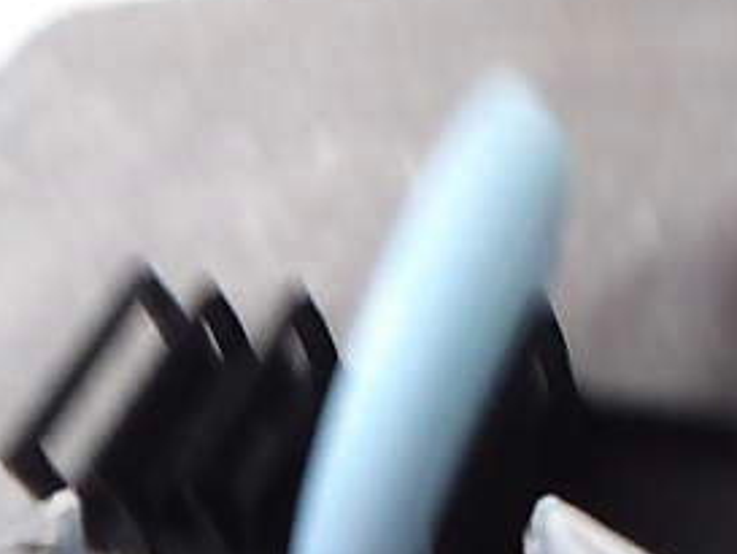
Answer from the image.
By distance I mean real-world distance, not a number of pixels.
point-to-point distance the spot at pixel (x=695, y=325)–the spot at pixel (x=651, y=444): 6.9 cm
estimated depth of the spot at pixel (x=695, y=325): 52.0 cm
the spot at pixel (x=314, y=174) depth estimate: 71.3 cm
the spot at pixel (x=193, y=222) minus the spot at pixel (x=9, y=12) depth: -36.7 cm
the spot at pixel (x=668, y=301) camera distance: 53.6 cm
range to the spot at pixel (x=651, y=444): 47.5 cm
